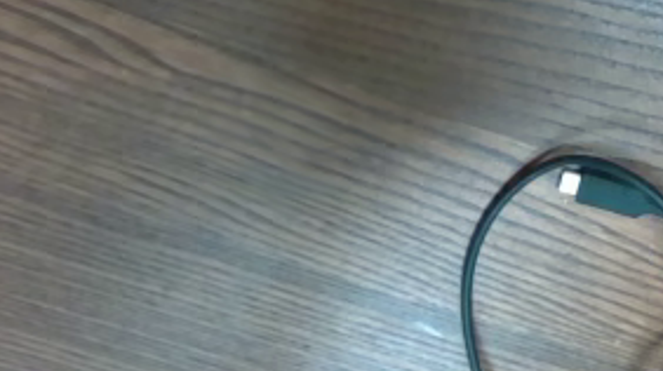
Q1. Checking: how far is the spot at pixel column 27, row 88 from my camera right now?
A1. 28.2 centimetres

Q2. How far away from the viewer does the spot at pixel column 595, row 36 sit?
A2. 23.8 centimetres

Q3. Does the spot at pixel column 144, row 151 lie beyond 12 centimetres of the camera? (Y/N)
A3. Y

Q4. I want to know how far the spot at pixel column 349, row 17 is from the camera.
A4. 25.2 centimetres

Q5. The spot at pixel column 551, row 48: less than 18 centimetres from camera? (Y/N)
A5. N

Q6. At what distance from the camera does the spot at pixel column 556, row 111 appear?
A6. 25.0 centimetres

